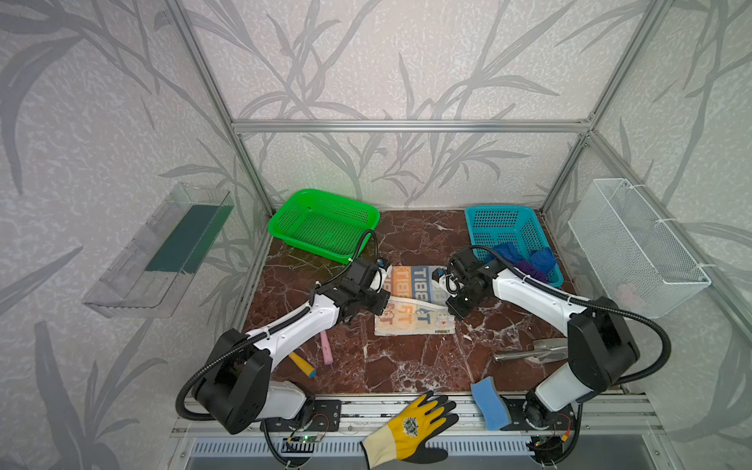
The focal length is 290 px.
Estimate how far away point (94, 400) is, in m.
0.550
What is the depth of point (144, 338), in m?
0.660
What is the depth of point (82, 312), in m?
0.530
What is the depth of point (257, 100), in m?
0.920
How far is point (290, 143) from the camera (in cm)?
103.5
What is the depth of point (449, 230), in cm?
117.7
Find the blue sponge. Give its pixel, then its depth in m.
(497, 414), 0.724 m
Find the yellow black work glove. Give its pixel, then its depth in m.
(406, 438), 0.701 m
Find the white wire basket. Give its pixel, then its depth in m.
(655, 276), 0.617 m
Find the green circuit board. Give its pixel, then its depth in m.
(299, 439), 0.717 m
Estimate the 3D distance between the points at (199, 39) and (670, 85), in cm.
122.8
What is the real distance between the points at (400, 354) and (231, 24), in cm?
102.0
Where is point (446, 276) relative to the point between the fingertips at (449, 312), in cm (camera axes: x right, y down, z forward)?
-2.3, -12.0, -6.8
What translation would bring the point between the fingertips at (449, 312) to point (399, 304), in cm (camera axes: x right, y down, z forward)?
-15.2, -2.0, 2.0
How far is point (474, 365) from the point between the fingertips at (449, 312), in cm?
16.2
